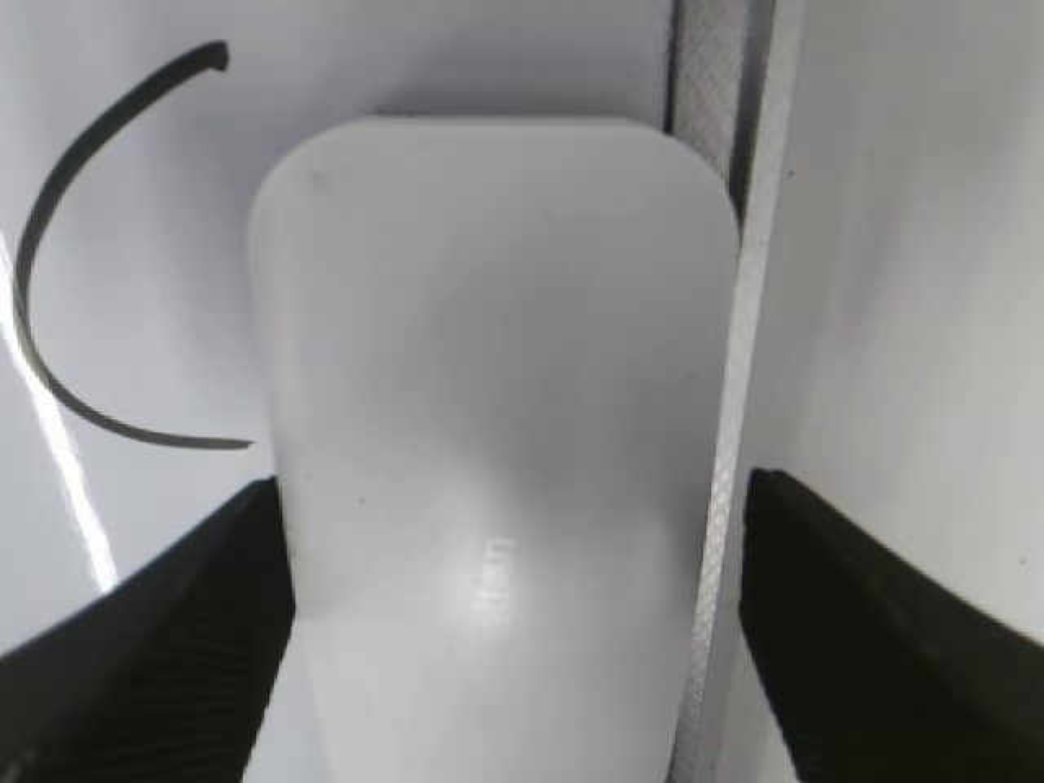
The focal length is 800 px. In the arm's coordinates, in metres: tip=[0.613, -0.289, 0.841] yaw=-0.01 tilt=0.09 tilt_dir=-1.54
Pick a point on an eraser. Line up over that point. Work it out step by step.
Eraser: at (490, 410)
Spot straight below the gripper: (518, 530)
Gap right in the image: about -0.004 m
Gap up in the image: about 0.023 m
Image right, in the arm's axes = (cos(yaw), sin(yaw)) = (cos(-0.01), sin(-0.01)) = (1.000, -0.010)
Image up, in the arm's axes = (-sin(yaw), cos(yaw)) = (0.010, 1.000)
Move = gap right * image right + gap up * image up = -0.004 * (1.000, -0.010) + 0.023 * (0.010, 1.000) = (-0.004, 0.023) m
Target = tip + move = (0.613, -0.289) + (-0.004, 0.023) = (0.609, -0.266) m
Length of the move = sqrt((-0.004)^2 + 0.023^2) = 0.023 m
Lined up before the move (within 0.02 m)? 0.023 >= 0.02, so no
